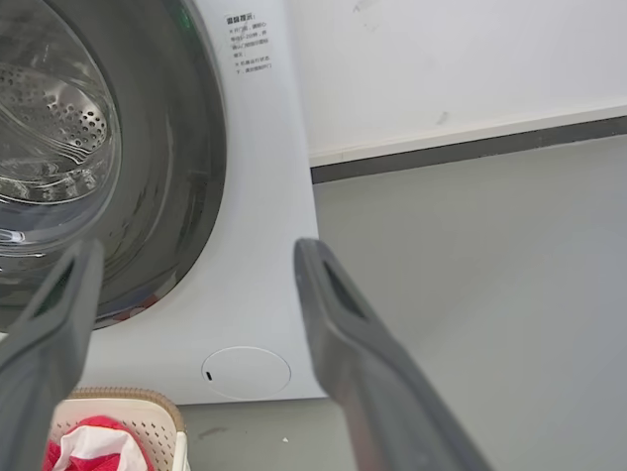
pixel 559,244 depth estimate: 36 inches
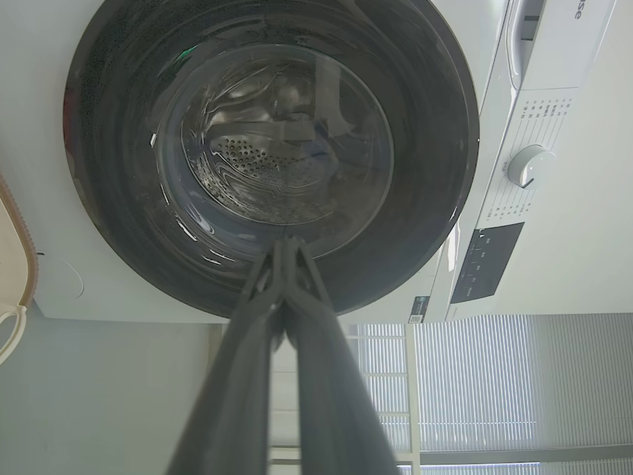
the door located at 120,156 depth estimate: 15 inches
